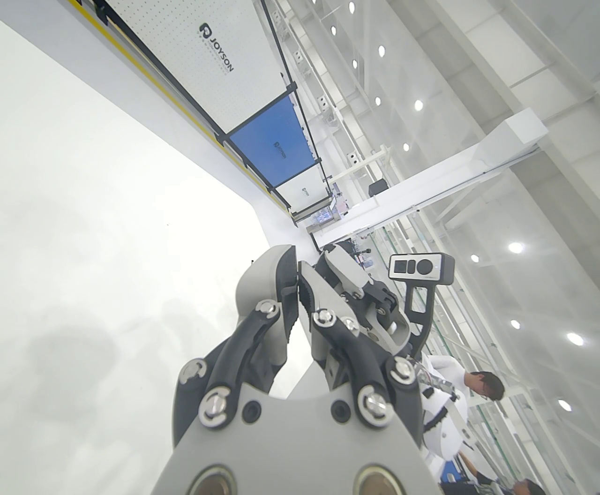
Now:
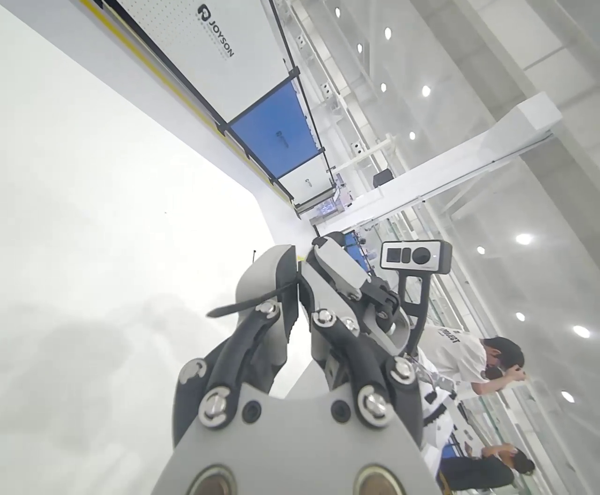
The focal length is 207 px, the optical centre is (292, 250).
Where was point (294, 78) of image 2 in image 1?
[292, 92]
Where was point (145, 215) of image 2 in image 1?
[146, 226]
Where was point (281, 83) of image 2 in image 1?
[279, 97]
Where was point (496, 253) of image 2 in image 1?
[489, 261]
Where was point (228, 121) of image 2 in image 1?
[226, 132]
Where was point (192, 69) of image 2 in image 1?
[193, 82]
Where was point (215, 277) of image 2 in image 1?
[212, 285]
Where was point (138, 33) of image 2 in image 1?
[141, 48]
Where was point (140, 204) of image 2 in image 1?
[142, 215]
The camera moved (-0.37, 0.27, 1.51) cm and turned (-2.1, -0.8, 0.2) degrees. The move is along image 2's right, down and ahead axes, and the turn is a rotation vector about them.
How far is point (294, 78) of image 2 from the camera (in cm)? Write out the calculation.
In image 1: (292, 92)
Lens distortion: small
Corrected for the turn = (292, 92) rotated by (2.1, 0.8, -0.2) degrees = (294, 80)
Shift in y = 80 - 78 = 2 px, too small to triangulate
Estimated depth: about 170.9 cm
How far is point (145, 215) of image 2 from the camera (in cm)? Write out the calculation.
In image 1: (146, 226)
Lens distortion: small
Corrected for the turn = (146, 226) rotated by (2.1, 0.8, -0.2) degrees = (149, 219)
Shift in x = 149 - 145 = 4 px, too small to triangulate
Estimated depth: about 28.9 cm
